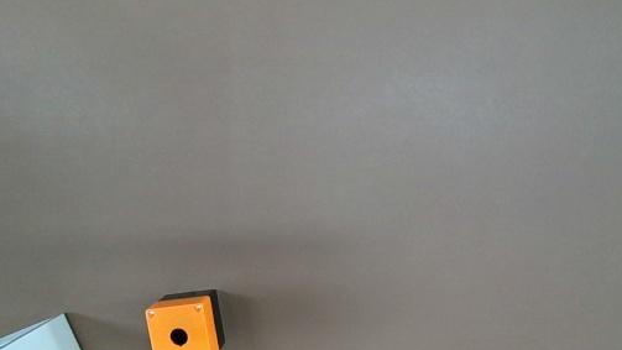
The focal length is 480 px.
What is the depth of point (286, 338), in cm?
64.6
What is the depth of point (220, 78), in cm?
60.0
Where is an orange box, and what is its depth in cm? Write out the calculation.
Pixel: (183, 320)
Endpoints: (148, 334), (222, 325)
Size in the image = sqrt((222 - 148)**2 + (334 - 325)**2) = 75 px
True size ~ 9.0 cm
Distance = focal length * true size / size in the image = 480 * 9.0 / 75 = 57.6 cm
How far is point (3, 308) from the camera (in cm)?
64.9
